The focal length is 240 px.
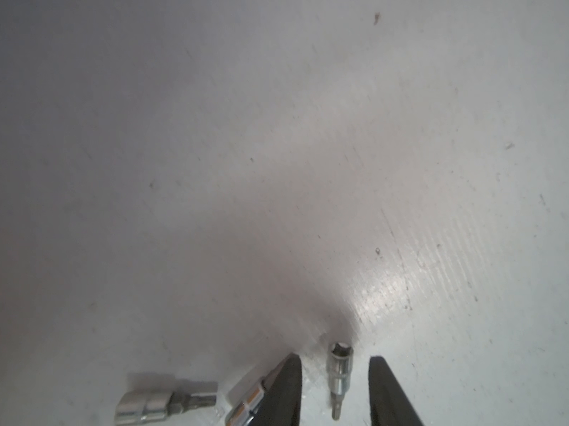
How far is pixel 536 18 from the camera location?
9.1cm

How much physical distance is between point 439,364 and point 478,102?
114 mm

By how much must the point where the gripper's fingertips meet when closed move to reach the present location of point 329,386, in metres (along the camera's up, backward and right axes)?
(-0.019, -0.009, 0.008)

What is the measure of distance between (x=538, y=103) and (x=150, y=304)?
0.184m

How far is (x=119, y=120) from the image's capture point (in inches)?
3.68

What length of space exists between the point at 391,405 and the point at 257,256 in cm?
6.4

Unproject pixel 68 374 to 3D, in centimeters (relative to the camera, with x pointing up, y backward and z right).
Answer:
(-5.9, -10.2, -8.3)

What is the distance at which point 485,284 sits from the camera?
4.01 inches

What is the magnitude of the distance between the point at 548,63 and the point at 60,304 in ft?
0.722

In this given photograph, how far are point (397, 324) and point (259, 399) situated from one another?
0.066 metres

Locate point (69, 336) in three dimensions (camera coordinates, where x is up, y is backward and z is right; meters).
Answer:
(-0.044, -0.101, -0.081)

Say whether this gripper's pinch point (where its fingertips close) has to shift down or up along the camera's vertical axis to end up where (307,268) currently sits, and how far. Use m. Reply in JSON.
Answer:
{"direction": "up", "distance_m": 0.031}

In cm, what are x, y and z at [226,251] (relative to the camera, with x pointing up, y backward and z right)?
(-1.5, -9.9, -2.2)

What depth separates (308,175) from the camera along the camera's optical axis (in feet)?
0.316

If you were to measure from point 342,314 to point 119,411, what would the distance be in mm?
95

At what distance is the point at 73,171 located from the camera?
3.75 inches

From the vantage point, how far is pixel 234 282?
0.327 ft

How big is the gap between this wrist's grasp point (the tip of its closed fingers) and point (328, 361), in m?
0.014

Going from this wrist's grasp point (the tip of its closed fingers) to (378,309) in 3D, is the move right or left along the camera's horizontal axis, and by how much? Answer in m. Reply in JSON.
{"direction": "right", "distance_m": 0.030}

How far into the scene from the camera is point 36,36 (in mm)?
91

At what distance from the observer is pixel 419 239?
0.099m

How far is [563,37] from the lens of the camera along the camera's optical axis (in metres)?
0.092
